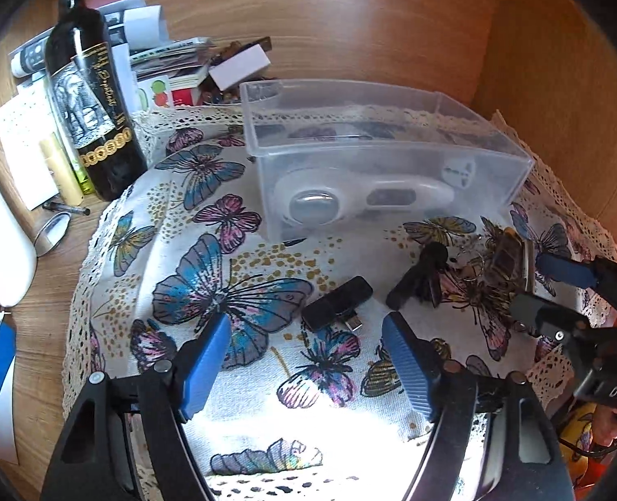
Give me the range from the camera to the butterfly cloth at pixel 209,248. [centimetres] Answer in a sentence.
The z-distance from the camera to the butterfly cloth at pixel 209,248 is 16.0 cm.
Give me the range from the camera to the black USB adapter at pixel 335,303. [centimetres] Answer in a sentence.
The z-distance from the camera to the black USB adapter at pixel 335,303 is 13.9 cm.
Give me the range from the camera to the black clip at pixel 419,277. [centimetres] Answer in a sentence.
The z-distance from the camera to the black clip at pixel 419,277 is 14.1 cm.
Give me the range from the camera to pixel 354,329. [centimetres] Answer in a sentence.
The z-distance from the camera to pixel 354,329 is 13.1 cm.
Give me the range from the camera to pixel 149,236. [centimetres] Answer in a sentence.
The z-distance from the camera to pixel 149,236 is 16.4 cm.
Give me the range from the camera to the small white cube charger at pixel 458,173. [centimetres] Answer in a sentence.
The z-distance from the camera to the small white cube charger at pixel 458,173 is 16.0 cm.
